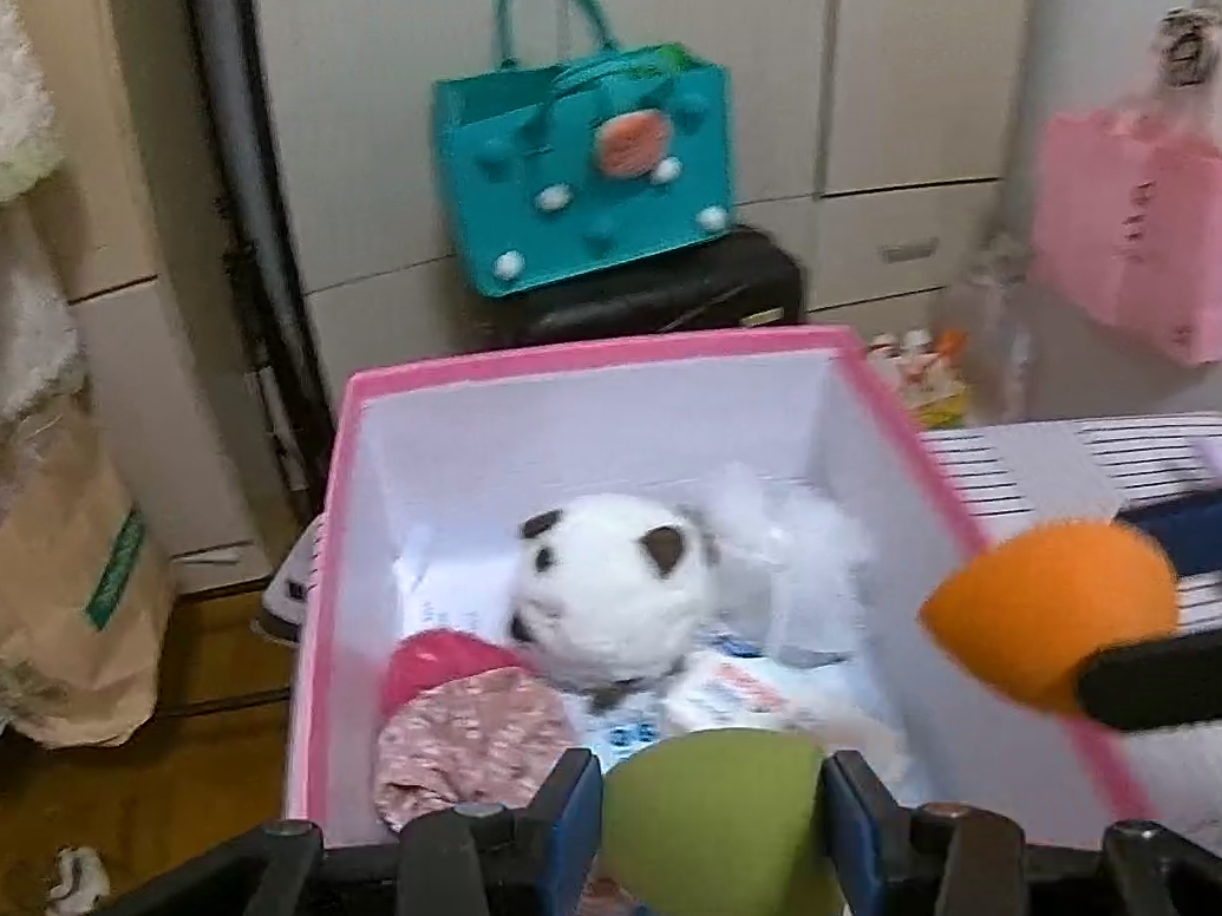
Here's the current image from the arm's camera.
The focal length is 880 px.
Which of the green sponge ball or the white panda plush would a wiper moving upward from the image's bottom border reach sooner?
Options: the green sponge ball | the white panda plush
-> the green sponge ball
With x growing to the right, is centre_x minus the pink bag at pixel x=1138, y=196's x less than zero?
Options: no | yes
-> yes
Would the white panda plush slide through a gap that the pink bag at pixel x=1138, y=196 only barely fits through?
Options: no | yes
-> yes
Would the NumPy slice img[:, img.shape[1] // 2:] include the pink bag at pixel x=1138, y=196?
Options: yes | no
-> yes
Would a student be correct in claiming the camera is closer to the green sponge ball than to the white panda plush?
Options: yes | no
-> yes
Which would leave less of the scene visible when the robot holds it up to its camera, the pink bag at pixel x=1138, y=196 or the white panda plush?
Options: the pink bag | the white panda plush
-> the pink bag
